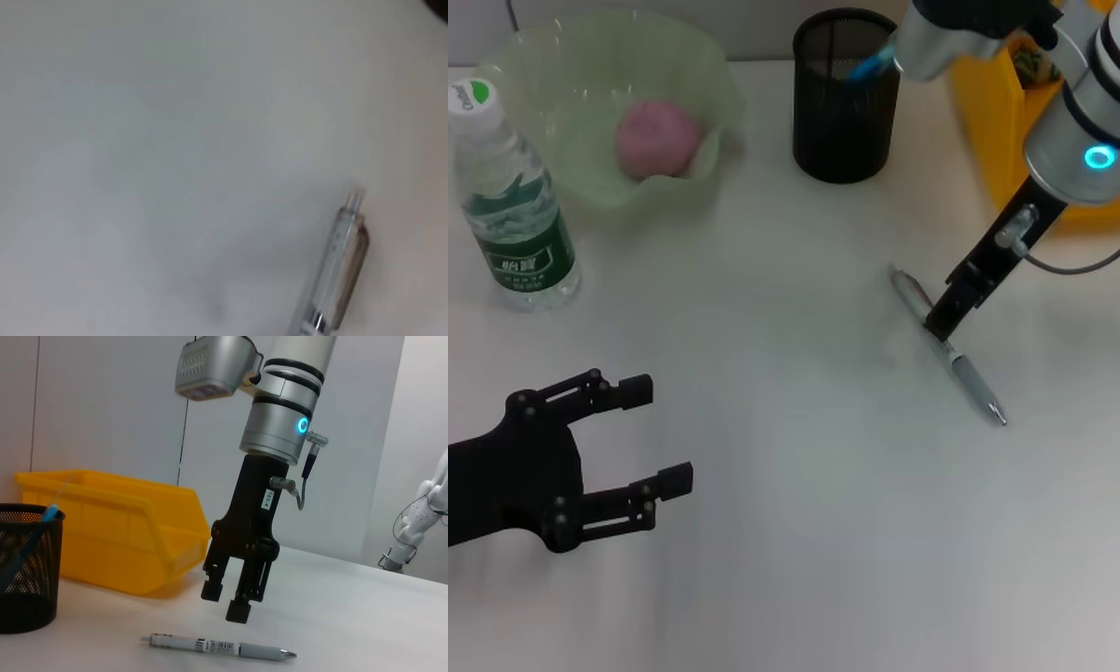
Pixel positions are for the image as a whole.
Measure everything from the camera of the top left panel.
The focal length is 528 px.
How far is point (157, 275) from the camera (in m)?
0.235
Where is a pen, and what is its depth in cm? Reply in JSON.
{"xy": [338, 267], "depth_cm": 23.0}
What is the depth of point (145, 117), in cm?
25.3
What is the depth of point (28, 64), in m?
0.263
